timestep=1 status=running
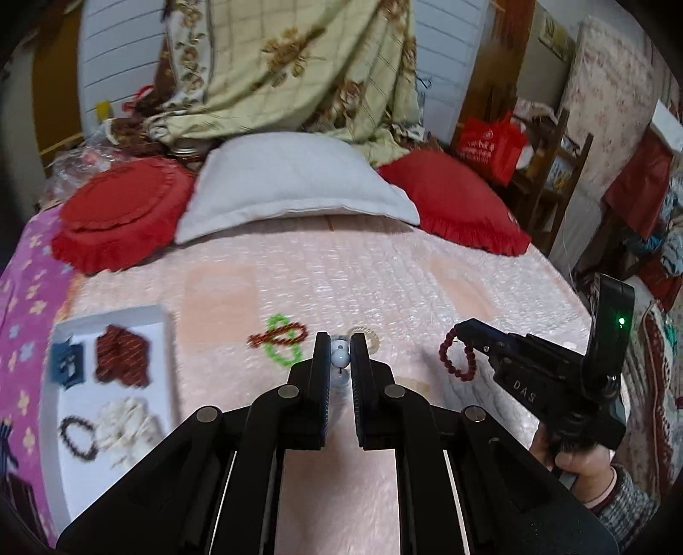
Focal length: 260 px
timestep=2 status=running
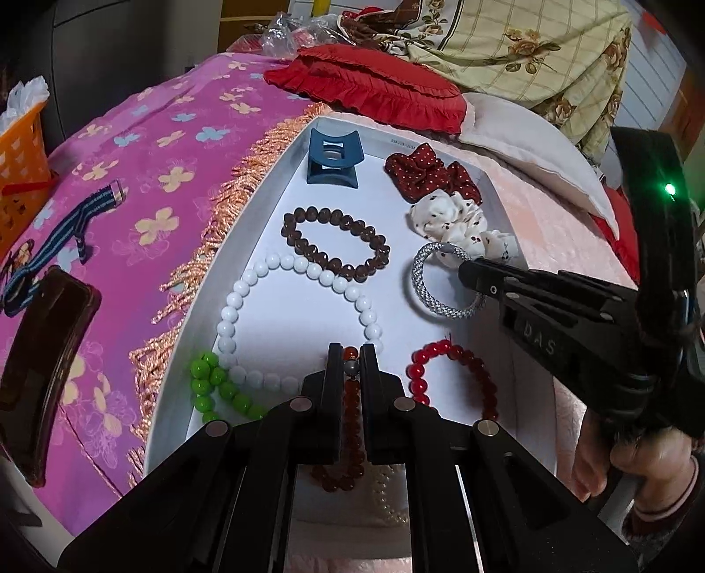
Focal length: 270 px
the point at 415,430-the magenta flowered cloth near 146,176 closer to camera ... The point at 415,430
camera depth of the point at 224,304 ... 14.1 centimeters
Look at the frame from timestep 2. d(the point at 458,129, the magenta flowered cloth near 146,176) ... 44.0 centimeters
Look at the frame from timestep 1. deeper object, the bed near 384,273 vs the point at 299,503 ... The bed near 384,273
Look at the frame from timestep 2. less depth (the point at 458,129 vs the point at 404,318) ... The point at 404,318
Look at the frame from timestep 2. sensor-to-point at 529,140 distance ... 35.3 centimeters
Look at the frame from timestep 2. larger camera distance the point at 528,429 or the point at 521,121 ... The point at 521,121
